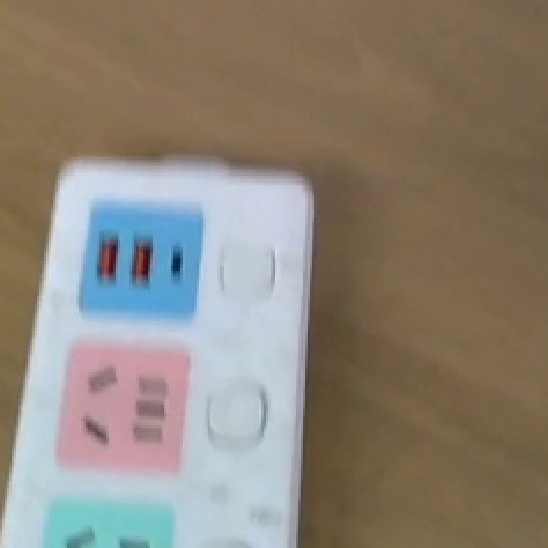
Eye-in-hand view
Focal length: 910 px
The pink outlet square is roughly 33 millimeters across.
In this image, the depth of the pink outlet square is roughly 247 millimeters.
